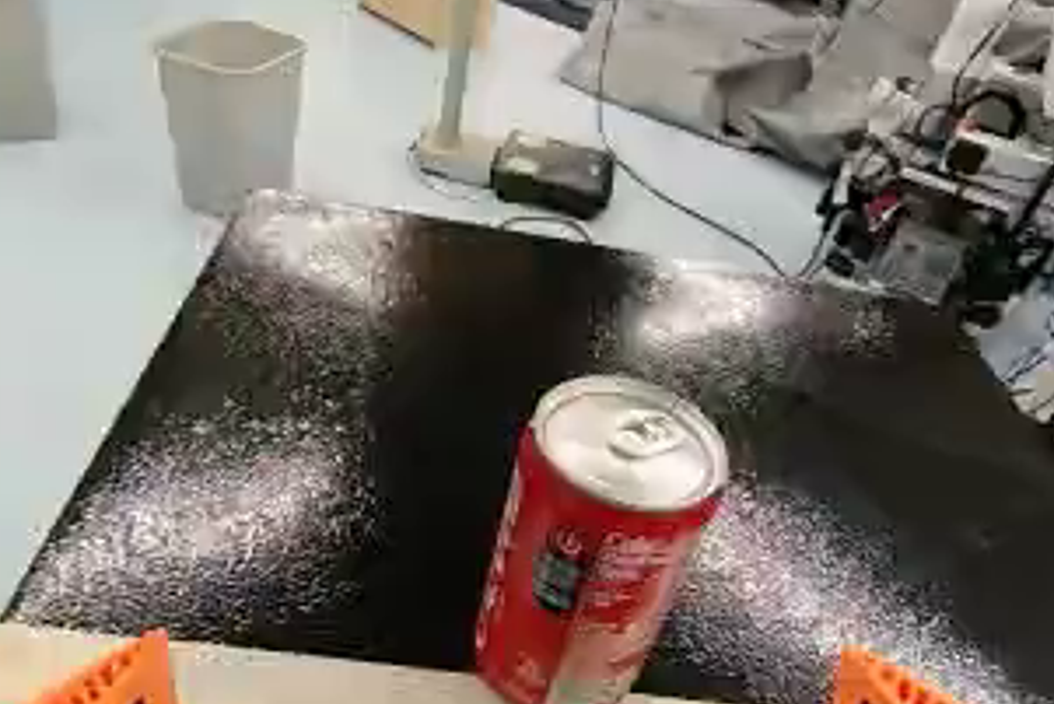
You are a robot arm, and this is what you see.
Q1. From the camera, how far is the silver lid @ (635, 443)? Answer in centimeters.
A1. 23.7

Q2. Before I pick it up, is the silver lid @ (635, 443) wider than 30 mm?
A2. Yes.

